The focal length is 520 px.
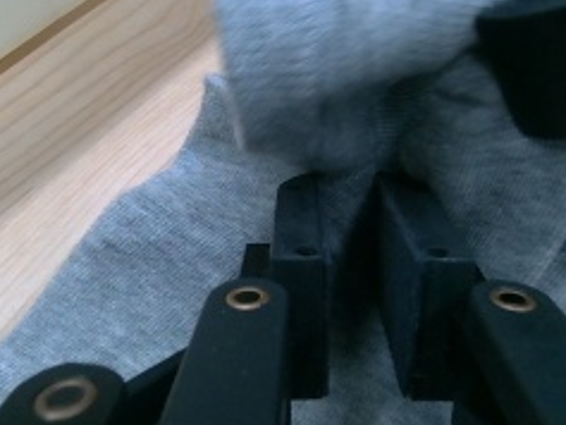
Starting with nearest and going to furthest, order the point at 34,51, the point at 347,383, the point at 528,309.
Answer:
the point at 528,309 < the point at 347,383 < the point at 34,51

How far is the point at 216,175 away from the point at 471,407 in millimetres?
69

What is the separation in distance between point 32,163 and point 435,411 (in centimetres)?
11.2

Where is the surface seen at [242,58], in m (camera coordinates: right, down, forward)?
(-0.006, -0.022, 0.074)

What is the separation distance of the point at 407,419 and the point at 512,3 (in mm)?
65

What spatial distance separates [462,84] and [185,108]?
0.279ft

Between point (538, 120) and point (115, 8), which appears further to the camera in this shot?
point (115, 8)

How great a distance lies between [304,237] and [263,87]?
0.023 m

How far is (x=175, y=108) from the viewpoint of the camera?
0.140 meters

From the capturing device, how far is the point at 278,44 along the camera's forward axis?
0.073m

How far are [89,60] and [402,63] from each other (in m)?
0.111

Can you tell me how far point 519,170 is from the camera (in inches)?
3.08

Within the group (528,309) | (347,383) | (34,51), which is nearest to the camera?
(528,309)

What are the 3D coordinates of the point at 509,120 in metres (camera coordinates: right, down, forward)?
(0.033, -0.013, 0.074)

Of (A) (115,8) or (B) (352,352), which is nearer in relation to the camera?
(B) (352,352)

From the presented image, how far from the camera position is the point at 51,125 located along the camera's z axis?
0.462 feet

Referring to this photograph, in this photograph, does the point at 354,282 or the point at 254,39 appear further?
the point at 354,282

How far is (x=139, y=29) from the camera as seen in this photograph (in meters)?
0.156

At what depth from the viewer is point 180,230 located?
0.107m

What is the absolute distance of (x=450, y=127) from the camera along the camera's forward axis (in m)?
0.080

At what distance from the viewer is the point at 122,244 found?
0.107 m

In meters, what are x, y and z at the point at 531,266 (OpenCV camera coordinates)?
(0.039, 0.008, 0.080)

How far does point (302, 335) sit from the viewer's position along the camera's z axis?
0.236 feet
